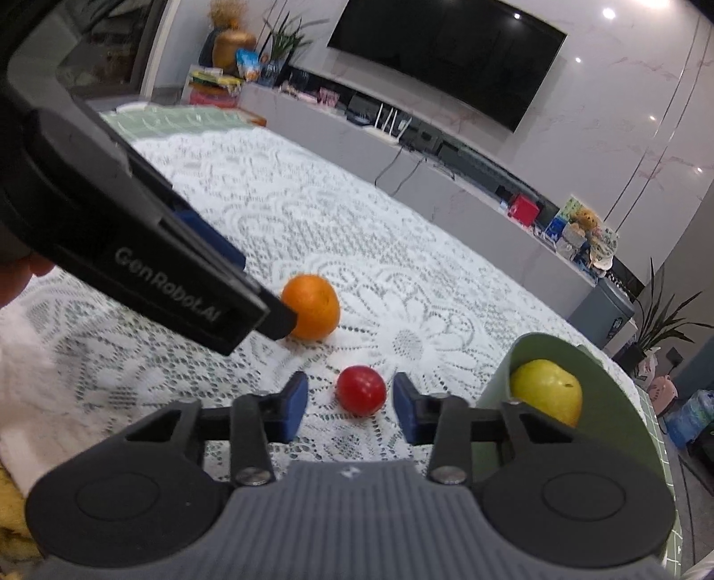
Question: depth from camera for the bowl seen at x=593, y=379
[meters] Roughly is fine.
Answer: Approx. 0.22 metres

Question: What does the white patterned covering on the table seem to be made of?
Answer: It seems to be made of lace fabric.

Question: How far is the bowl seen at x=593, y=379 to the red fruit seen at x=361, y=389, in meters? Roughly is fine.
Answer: Approx. 0.20 metres

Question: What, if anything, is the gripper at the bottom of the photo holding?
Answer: Nothing

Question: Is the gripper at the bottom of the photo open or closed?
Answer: Open

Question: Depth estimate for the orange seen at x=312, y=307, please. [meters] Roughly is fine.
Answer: Approx. 0.21 metres

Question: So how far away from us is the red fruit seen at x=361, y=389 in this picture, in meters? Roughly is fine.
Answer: Approx. 0.19 metres

